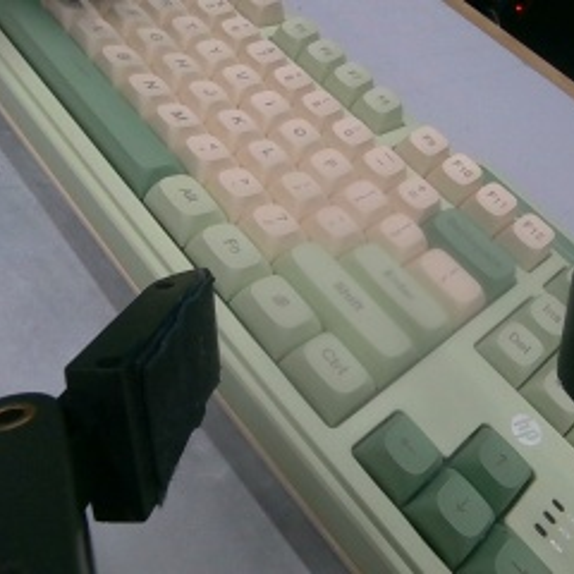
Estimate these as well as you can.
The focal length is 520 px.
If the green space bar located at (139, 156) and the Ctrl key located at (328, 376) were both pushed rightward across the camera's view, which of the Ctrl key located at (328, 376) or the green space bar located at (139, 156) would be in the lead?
The Ctrl key.
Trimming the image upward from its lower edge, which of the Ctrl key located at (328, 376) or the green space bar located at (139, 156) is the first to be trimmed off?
The Ctrl key.
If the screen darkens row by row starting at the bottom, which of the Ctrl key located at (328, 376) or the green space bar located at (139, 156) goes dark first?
The Ctrl key.
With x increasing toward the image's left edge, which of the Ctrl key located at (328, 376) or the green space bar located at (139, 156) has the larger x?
The green space bar.
